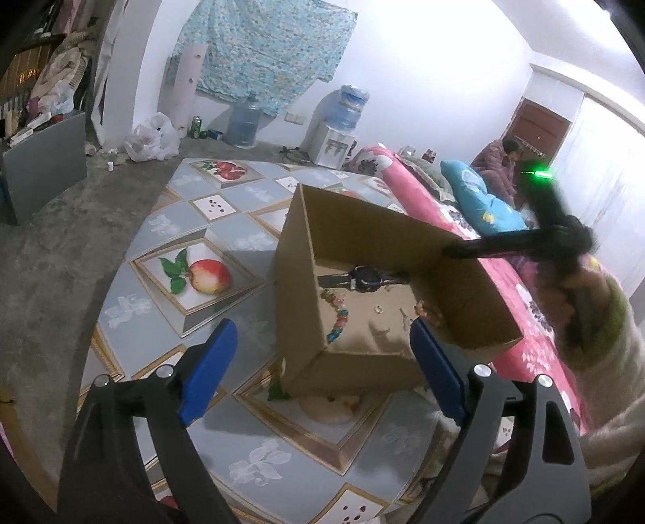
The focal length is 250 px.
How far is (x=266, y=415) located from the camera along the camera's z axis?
0.19 metres

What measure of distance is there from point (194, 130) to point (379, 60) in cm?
169.2

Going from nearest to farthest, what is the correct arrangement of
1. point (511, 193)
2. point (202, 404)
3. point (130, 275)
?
point (202, 404)
point (130, 275)
point (511, 193)

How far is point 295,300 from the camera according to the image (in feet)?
0.70

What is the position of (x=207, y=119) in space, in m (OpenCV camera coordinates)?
(-0.984, -1.150, 1.689)

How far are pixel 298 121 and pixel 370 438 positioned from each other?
2.25 metres

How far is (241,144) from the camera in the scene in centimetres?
184.5

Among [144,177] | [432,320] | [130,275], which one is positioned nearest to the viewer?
[130,275]

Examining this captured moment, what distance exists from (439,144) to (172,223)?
2.83 metres

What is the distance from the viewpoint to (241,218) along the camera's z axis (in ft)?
1.26

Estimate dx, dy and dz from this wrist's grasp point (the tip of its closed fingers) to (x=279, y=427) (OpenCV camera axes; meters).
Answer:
(-0.041, 0.124, 0.058)

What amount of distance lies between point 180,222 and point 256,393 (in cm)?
26.2

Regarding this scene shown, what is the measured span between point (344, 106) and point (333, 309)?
6.396 feet

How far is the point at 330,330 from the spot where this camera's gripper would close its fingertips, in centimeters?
16.8

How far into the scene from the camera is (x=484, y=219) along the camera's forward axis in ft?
2.45

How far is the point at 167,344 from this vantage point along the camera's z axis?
0.20 m

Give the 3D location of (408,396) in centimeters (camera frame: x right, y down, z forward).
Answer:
(10.4, 17.3, 25.8)

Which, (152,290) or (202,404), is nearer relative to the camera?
(202,404)

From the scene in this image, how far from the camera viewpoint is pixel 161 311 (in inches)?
8.64

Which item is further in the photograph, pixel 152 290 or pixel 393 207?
pixel 393 207

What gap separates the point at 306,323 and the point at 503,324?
0.29m

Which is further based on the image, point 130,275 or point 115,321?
point 130,275

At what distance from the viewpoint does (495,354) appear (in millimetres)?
238

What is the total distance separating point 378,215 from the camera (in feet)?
1.14

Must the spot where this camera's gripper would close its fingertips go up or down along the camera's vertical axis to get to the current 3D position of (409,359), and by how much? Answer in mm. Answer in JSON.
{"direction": "down", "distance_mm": 42}

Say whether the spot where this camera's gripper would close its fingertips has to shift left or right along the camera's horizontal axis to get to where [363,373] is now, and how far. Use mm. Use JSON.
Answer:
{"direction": "right", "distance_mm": 31}

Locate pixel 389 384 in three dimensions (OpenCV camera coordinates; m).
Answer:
(0.068, 0.132, 0.224)
